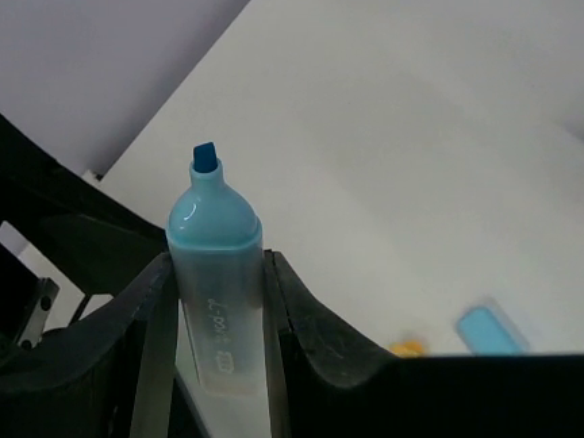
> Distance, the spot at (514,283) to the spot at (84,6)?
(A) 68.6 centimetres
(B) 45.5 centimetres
(B) 45.5 centimetres
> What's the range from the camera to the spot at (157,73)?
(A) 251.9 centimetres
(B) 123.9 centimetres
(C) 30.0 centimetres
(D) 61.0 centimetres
(D) 61.0 centimetres
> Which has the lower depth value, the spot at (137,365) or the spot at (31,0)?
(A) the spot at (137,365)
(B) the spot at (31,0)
(A) the spot at (137,365)
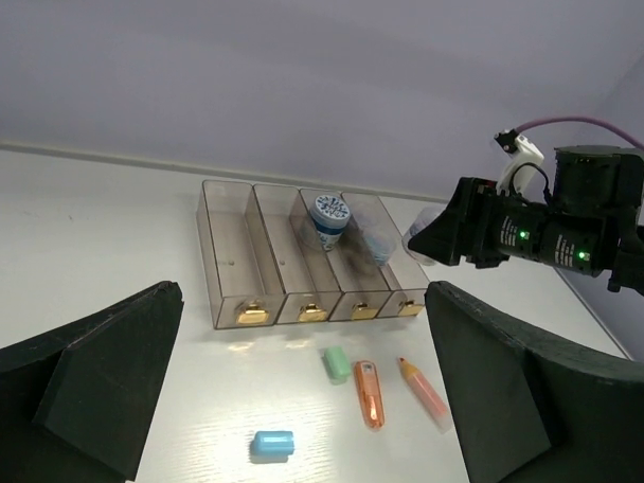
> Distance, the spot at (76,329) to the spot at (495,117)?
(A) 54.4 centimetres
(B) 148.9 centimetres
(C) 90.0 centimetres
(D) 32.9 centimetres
(C) 90.0 centimetres
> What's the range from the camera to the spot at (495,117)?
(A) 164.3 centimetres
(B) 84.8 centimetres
(B) 84.8 centimetres
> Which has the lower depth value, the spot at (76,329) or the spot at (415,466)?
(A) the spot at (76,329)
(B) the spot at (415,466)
(A) the spot at (76,329)
